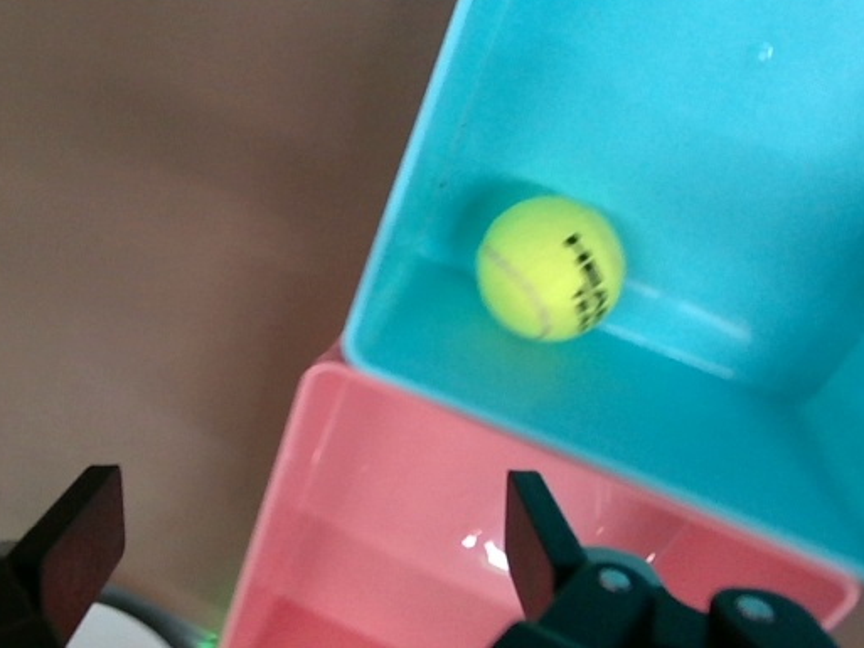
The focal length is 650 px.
- breadth of the yellow-green tennis ball: 6.9cm
- depth to the yellow-green tennis ball: 28.7cm
